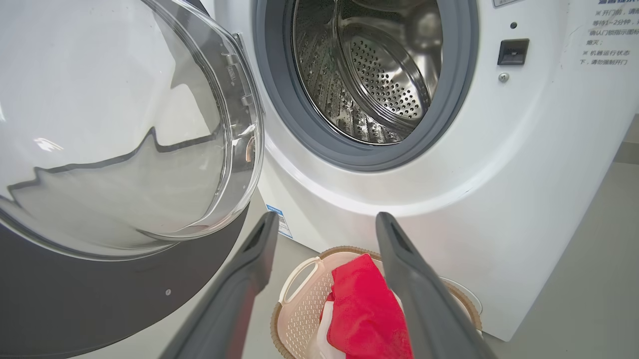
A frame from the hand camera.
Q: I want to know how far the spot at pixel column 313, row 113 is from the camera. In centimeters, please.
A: 49.2
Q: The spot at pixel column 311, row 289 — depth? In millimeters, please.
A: 464
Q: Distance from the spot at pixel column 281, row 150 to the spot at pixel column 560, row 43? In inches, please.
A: 17.3
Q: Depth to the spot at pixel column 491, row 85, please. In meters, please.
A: 0.240
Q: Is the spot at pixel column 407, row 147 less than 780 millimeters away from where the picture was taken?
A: yep
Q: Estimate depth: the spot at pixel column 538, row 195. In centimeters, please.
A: 24.8
